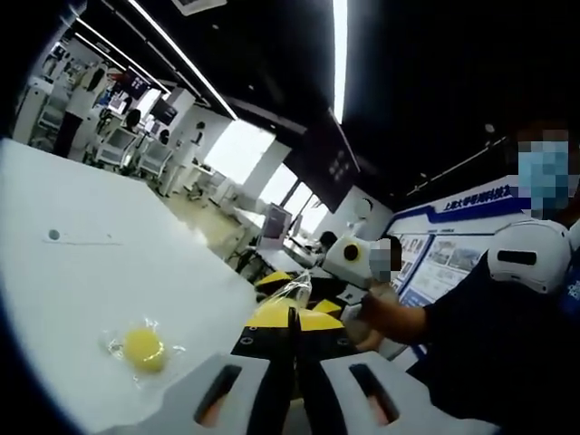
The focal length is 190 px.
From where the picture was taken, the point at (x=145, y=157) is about 2.17 m away.
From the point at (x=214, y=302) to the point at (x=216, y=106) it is 6.44 m.
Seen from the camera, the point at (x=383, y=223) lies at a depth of 4.44 m.
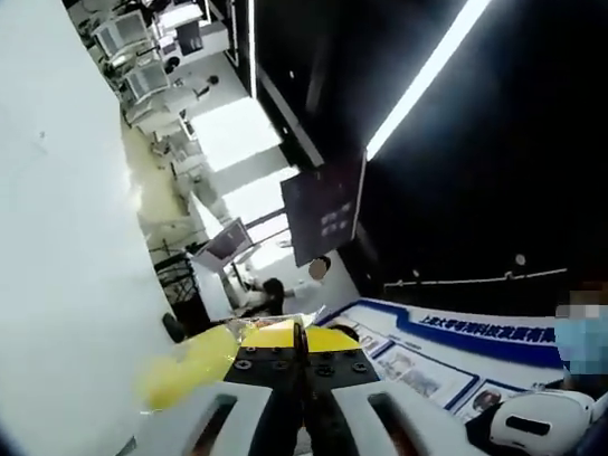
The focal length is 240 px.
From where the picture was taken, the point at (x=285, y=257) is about 4.81 m away.
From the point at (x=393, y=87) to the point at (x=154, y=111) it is 3.11 m.
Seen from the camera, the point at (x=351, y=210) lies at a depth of 1.06 m.
